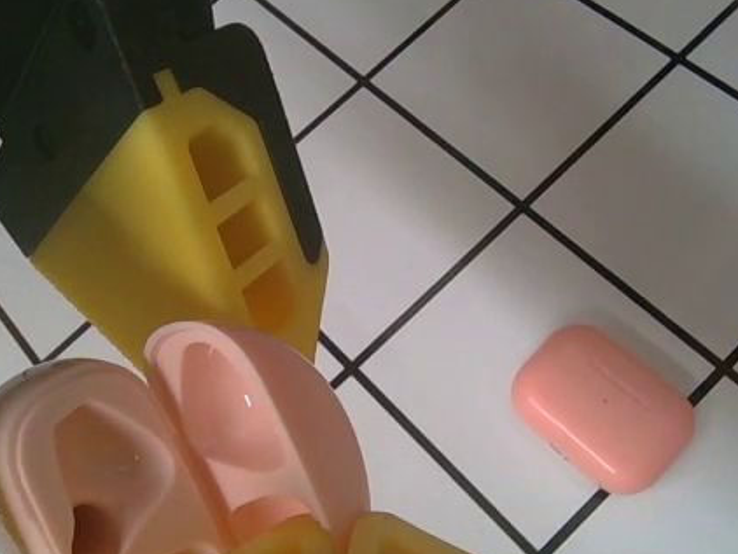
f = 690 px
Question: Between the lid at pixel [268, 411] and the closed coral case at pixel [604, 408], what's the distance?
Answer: 190 mm

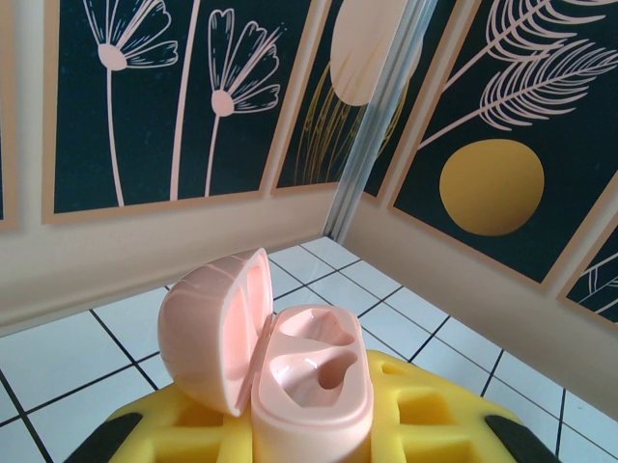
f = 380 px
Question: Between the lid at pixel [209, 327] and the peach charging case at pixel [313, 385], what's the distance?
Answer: 24 mm

